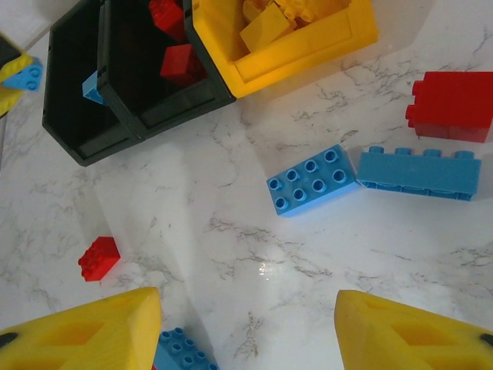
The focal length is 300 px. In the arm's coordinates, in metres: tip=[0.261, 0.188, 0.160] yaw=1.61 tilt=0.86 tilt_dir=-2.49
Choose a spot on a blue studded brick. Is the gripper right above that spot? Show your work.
Blue studded brick: pixel (312, 179)
Spot straight below the gripper: (364, 280)
Offset right in the picture ≈ -0.027 m
Offset up in the picture ≈ 0.072 m
Picture right, in the arm's axes = (cos(yaw), sin(yaw)) = (cos(1.61), sin(1.61)) = (-0.039, 0.999)
Picture up, in the arm's axes = (-sin(yaw), cos(yaw)) = (-0.999, -0.039)
Move = offset right * picture right + offset up * picture up = -0.027 * (-0.039, 0.999) + 0.072 * (-0.999, -0.039) = (-0.071, -0.030) m
Goal = tip + move = (0.261, 0.188) + (-0.071, -0.030) = (0.190, 0.158) m
Length of the move = sqrt((-0.071)^2 + (-0.030)^2) = 0.077 m
Lined up (within 0.02 m)? 0.077 >= 0.02, so no
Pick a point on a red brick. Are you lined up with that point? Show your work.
Red brick: pixel (451, 104)
Spot straight below the gripper: (364, 280)
Offset right in the picture ≈ 0.064 m
Offset up in the picture ≈ 0.102 m
Picture right, in the arm's axes = (cos(yaw), sin(yaw)) = (cos(1.61), sin(1.61)) = (-0.039, 0.999)
Picture up, in the arm's axes = (-sin(yaw), cos(yaw)) = (-0.999, -0.039)
Move = offset right * picture right + offset up * picture up = 0.064 * (-0.039, 0.999) + 0.102 * (-0.999, -0.039) = (-0.104, 0.060) m
Goal = tip + move = (0.261, 0.188) + (-0.104, 0.060) = (0.157, 0.248) m
Length of the move = sqrt((-0.104)^2 + 0.060^2) = 0.120 m
Lined up (within 0.02 m)? 0.120 >= 0.02, so no
